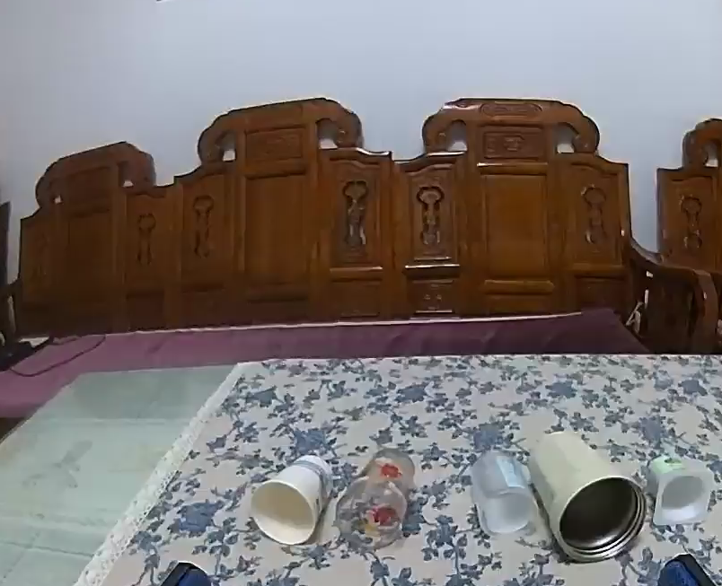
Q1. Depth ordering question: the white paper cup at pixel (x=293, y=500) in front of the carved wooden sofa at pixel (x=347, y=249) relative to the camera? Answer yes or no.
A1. Yes

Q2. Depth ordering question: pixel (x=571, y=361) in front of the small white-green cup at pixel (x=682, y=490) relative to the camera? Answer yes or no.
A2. No

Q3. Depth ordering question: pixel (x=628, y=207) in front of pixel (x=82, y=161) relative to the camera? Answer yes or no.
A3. Yes

